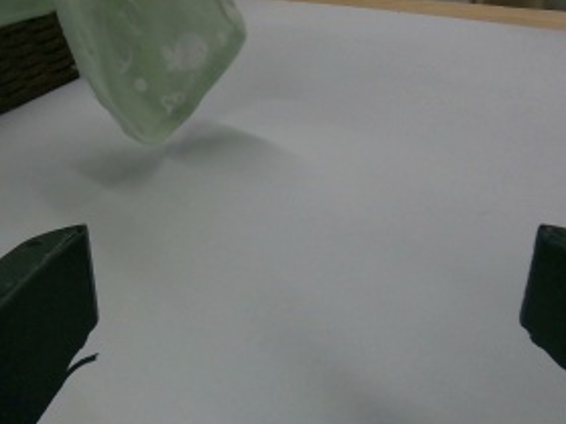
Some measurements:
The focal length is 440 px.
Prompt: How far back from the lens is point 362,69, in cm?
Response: 34.8 cm

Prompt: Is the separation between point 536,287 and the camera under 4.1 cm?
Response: no

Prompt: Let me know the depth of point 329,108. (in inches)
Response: 12.2 in

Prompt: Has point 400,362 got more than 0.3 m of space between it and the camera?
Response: no

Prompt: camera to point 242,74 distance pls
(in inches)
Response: 14.9 in

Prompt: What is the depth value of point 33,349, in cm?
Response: 7.0 cm

